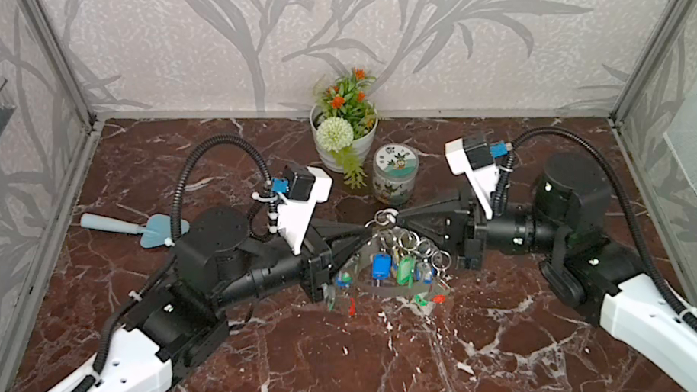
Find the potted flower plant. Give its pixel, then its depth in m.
(343, 117), 1.026 m
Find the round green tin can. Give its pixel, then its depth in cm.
(395, 164), 104.0 cm
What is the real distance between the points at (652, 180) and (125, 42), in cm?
113.3
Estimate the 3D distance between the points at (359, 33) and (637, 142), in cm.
66.9
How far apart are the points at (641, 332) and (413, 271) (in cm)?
25.3
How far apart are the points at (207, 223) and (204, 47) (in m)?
0.683
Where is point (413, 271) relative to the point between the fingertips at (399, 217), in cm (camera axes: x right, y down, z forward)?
1.9, 6.8, 1.0
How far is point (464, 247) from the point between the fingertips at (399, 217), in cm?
9.1
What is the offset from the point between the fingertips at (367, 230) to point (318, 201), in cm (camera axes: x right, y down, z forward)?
-5.8, -4.0, -7.4
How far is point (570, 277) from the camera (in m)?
0.591
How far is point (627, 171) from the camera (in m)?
1.164
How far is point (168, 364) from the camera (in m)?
0.529
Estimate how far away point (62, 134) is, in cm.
121.6
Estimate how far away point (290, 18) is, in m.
1.100
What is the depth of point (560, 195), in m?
0.583
